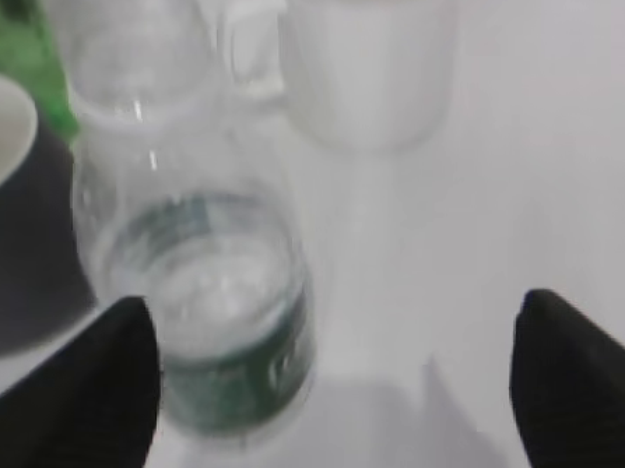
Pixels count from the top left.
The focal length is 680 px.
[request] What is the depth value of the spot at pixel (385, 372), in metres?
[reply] 0.233 meters
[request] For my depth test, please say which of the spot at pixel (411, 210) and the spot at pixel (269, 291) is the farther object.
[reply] The spot at pixel (411, 210)
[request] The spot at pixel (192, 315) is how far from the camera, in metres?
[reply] 0.158 meters
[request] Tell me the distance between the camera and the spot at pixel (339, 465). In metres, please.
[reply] 0.216 meters
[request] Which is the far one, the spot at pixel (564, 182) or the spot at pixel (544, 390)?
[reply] The spot at pixel (564, 182)
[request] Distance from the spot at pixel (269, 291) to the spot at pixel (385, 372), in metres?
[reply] 0.083 meters
